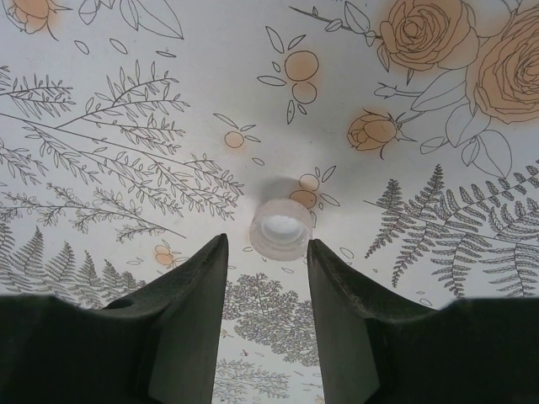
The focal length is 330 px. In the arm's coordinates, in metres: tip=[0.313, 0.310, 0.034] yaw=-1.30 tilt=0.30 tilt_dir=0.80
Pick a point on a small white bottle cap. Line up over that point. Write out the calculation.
Small white bottle cap: at (280, 228)
Where the gripper would land: (273, 218)
Gap right in the picture ≈ 0.003 m
Gap up in the picture ≈ -0.007 m
Picture right, in the arm's axes = (cos(yaw), sin(yaw)) = (cos(-1.30), sin(-1.30)) = (0.267, -0.964)
Picture up, in the arm's axes = (-sin(yaw), cos(yaw)) = (0.964, 0.267)
Move = gap right × picture right + gap up × picture up = 0.003 × (0.267, -0.964) + (-0.007) × (0.964, 0.267) = (-0.006, -0.005) m
New position = tip + move = (0.313, 0.310) + (-0.006, -0.005) = (0.307, 0.305) m
Length of the move = √((-0.006)² + (-0.005)²) = 0.008 m
Lined up already (within 0.02 m)? 0.008 < 0.02, so yes
